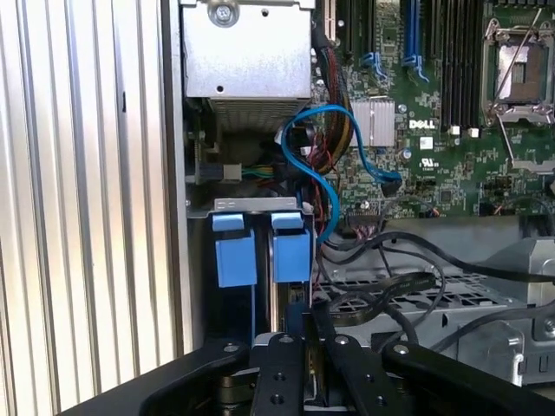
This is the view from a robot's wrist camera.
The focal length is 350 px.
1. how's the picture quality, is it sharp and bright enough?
it's bright enough and fairly clear, though a bit soft in the fine details.
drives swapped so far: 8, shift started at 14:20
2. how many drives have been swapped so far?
8 drives
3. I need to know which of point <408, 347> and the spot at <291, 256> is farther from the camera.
the spot at <291, 256>
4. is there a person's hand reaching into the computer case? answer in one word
no
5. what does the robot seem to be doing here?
it seems to be working inside an open dell computer, with its gripper by the blue-tabbed drive bay.
